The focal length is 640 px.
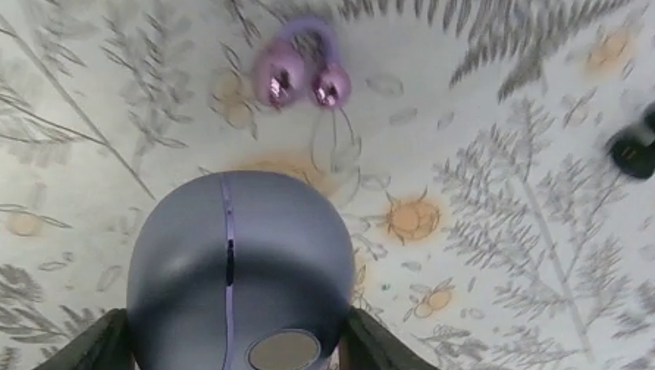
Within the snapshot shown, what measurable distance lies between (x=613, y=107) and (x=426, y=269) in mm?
84

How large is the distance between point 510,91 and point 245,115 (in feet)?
0.284

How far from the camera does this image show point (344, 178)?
0.216m

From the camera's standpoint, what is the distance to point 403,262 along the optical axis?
0.801 ft

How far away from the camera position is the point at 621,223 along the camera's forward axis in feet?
0.874

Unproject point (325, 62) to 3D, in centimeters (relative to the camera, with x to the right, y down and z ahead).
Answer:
(-0.1, -3.5, 18.8)

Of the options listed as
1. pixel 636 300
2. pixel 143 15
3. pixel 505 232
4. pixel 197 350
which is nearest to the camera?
pixel 197 350

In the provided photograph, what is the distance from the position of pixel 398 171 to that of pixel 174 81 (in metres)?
0.082

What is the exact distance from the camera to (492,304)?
0.891 ft

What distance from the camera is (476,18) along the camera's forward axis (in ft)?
0.655

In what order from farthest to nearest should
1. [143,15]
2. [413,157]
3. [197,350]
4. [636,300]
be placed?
[636,300] → [413,157] → [143,15] → [197,350]

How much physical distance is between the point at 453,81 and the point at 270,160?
6.2 cm

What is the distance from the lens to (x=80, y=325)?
0.216 meters

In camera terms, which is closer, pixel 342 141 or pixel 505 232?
pixel 342 141

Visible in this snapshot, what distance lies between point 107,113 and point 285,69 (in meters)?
0.053

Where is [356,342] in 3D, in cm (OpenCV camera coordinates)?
(0.5, 3.0, 11.9)

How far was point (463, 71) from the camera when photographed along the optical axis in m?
0.208

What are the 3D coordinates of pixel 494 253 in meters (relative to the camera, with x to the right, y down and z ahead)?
(0.063, 0.027, 0.255)

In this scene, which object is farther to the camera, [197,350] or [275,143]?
[275,143]

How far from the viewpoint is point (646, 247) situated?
279mm

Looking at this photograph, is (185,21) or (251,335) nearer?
(251,335)

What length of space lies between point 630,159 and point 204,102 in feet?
0.495

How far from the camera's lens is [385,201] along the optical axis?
227 millimetres
